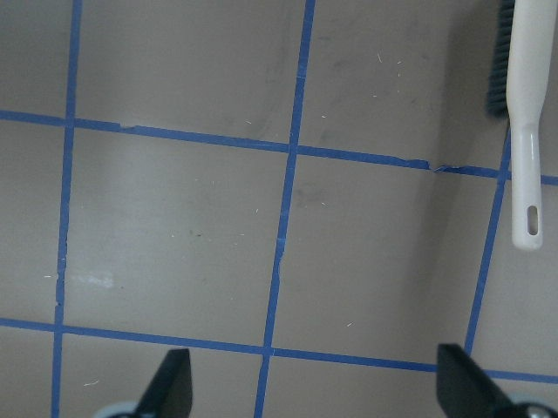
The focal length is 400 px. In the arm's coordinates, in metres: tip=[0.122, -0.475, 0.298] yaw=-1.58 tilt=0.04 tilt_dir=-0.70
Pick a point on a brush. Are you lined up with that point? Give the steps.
Brush: pixel (518, 86)
Going straight down, the gripper lands at: (287, 242)
Offset right in the picture ≈ 0.222 m
Offset up in the picture ≈ 0.154 m
Picture right, in the arm's axes = (cos(yaw), sin(yaw)) = (cos(-1.58), sin(-1.58)) = (-0.009, -1.000)
Picture up, in the arm's axes = (-sin(yaw), cos(yaw)) = (1.000, -0.009)
Move = offset right * picture right + offset up * picture up = 0.222 * (-0.009, -1.000) + 0.154 * (1.000, -0.009) = (0.152, -0.223) m
Target = tip + move = (0.122, -0.475) + (0.152, -0.223) = (0.274, -0.698) m
Length of the move = sqrt(0.152^2 + (-0.223)^2) = 0.270 m
Lined up (within 0.02 m)? 0.270 >= 0.02, so no
